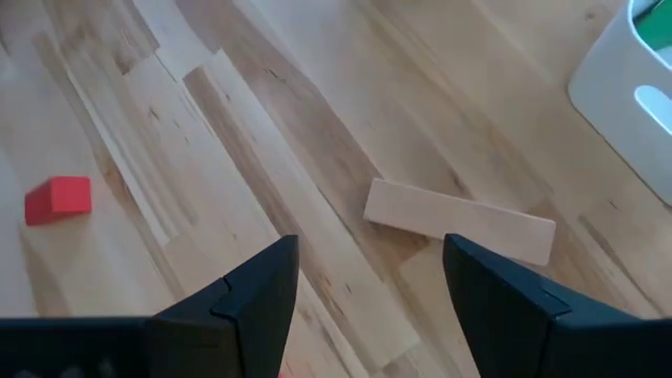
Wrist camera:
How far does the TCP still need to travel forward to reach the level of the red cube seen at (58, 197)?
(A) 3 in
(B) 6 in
B
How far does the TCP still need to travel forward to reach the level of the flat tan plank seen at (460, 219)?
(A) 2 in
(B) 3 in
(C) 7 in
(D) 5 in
D
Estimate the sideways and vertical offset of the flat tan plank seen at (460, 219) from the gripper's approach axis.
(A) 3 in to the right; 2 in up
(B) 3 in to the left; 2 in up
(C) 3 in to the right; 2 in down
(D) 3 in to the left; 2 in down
C
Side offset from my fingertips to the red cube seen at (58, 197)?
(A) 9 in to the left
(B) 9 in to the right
A
